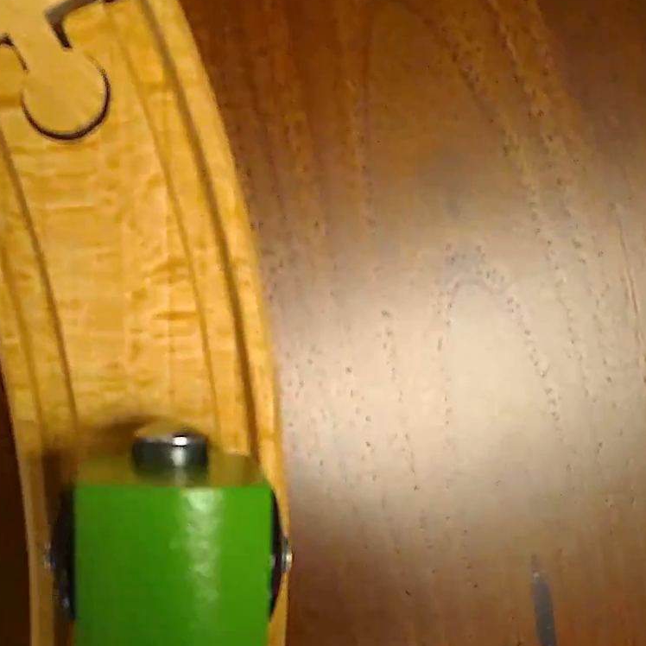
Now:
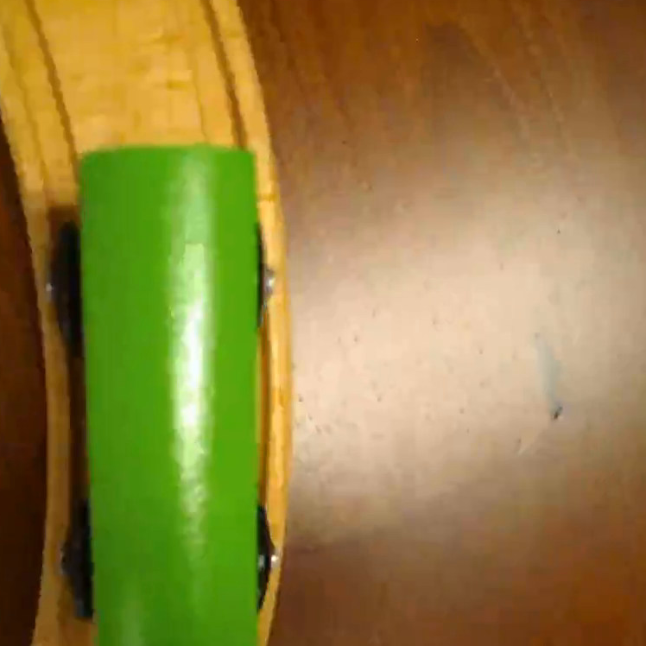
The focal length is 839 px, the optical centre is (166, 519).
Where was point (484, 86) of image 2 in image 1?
[503, 316]
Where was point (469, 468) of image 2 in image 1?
out of view
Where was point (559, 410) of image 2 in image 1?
out of view
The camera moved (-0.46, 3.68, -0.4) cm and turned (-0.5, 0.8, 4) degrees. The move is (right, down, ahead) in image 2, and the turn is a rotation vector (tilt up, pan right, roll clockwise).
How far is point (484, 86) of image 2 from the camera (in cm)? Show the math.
In image 1: (503, 316)
Lens distortion: too large to triangulate
Estimated depth ≈ 13.8 cm
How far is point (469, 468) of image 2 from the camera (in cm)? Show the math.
In image 1: out of view, so can't triangulate
Estimated depth ≈ 15.2 cm
